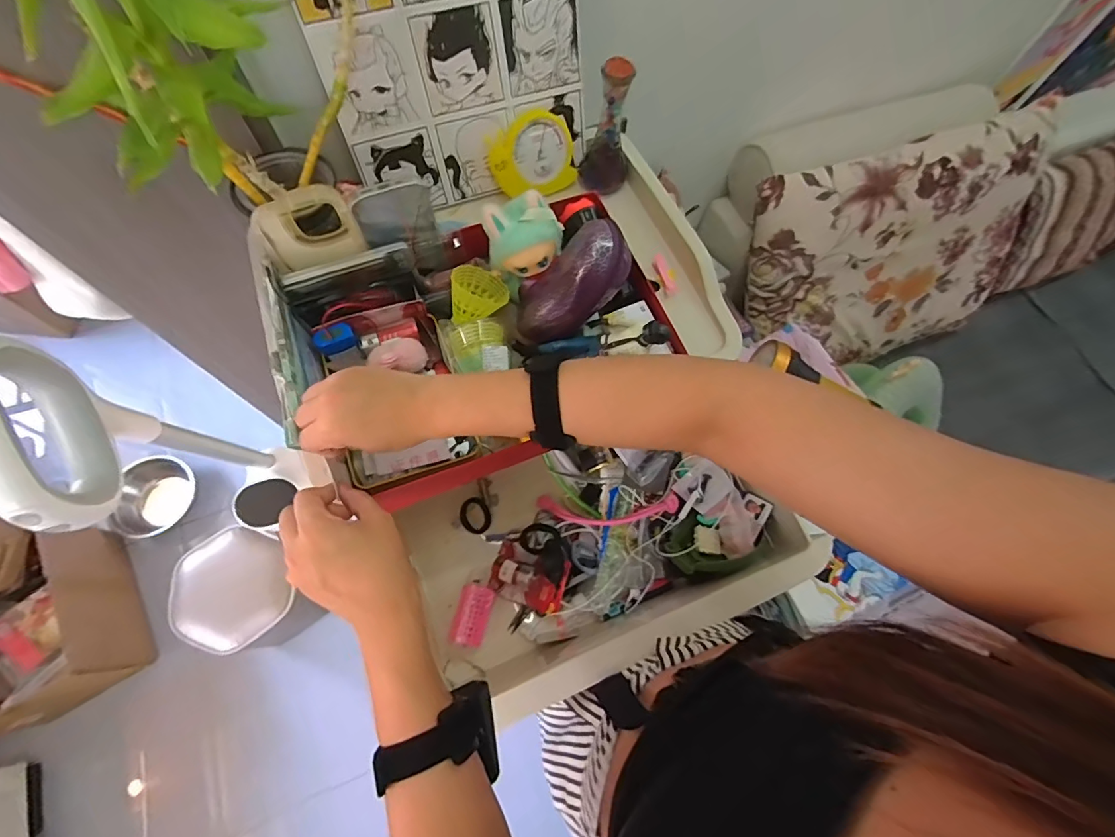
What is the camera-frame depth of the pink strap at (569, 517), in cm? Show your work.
Edge pixels: (538, 508), (679, 504)
Real size parallel to the image plane ≈ 19.2 cm
Size in pixels = √((679 − 538)² + (508 − 504)²) = 141 px
Focal length ≈ 480 px
Distance = focal length × real size ÷ size in pixels = 480 × 19.2 ÷ 141 = 65.4 cm
